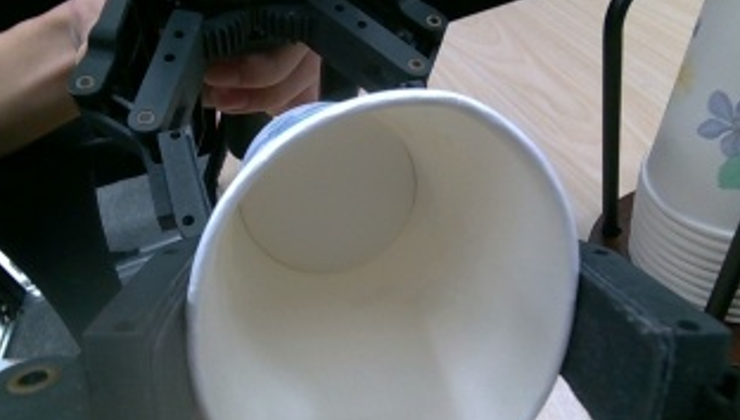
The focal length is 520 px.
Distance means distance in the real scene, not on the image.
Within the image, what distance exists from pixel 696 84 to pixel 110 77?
0.182m

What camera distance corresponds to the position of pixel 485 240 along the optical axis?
0.114 metres

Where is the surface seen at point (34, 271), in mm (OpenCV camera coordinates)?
(-286, 52, 418)

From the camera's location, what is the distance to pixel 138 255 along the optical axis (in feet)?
4.631

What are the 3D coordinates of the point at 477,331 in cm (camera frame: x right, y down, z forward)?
(2.3, 2.6, 11.1)

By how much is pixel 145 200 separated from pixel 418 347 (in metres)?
1.666

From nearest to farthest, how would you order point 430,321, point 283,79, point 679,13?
point 430,321, point 283,79, point 679,13

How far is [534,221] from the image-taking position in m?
0.093

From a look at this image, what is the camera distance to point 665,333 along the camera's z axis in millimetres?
69

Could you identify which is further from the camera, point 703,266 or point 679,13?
point 679,13

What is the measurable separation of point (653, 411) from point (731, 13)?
0.441ft

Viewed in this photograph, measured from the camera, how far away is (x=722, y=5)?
159 mm

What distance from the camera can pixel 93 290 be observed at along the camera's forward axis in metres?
0.452

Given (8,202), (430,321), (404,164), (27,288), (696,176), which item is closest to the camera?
(430,321)

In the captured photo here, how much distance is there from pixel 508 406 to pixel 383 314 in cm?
5.1

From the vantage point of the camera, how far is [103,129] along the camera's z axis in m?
0.152

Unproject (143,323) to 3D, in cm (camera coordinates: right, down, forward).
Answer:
(-3.0, 1.5, 6.5)

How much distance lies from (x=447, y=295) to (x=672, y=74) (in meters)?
0.316

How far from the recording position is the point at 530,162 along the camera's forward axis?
0.084 meters

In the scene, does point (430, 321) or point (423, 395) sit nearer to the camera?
point (423, 395)

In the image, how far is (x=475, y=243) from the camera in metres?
0.119

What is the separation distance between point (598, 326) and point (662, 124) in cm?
14.2

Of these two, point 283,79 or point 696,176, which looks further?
point 283,79
